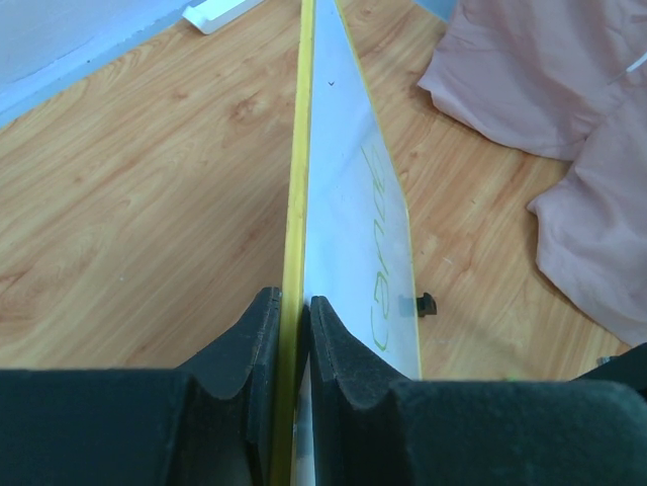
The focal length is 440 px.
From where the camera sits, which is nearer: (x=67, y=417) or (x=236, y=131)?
(x=67, y=417)

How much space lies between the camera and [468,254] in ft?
1.584

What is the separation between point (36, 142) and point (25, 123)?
27 millimetres

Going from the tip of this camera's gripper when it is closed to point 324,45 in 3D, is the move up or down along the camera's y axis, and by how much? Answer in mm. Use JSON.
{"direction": "up", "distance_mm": 118}

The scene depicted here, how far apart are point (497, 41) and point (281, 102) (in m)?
0.293

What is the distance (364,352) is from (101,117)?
1.480ft

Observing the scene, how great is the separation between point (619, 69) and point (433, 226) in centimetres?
25.7

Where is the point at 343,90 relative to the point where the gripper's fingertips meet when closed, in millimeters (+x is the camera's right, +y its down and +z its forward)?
(21, -106, 100)

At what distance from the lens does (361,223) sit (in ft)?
0.789

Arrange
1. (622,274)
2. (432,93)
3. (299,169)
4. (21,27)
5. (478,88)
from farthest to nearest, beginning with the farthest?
(478,88) > (432,93) > (622,274) > (21,27) > (299,169)

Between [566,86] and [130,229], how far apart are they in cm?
51.3

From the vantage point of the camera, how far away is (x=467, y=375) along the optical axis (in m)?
0.418

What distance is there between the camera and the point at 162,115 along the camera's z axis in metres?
0.462

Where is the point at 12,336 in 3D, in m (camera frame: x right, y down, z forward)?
(-0.249, 0.075, 0.330)

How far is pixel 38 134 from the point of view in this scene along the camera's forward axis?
1.363 ft

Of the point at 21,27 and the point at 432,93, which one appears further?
the point at 432,93

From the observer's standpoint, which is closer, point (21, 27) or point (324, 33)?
point (324, 33)

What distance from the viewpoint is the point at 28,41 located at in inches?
16.26

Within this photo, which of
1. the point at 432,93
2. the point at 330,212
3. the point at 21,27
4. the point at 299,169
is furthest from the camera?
the point at 432,93

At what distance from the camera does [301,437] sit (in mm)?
112

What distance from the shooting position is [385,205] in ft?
1.069

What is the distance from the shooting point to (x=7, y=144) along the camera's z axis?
1.319 ft

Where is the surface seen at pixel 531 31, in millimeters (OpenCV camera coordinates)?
(243, -248, 527)

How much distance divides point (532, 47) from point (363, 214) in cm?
42.7

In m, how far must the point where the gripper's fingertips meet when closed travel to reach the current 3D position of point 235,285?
0.261

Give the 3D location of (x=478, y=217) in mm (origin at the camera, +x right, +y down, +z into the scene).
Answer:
(177, -29, 511)

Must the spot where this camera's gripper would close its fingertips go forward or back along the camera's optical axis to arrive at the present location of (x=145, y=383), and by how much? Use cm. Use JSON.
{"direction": "back", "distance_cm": 11.5}
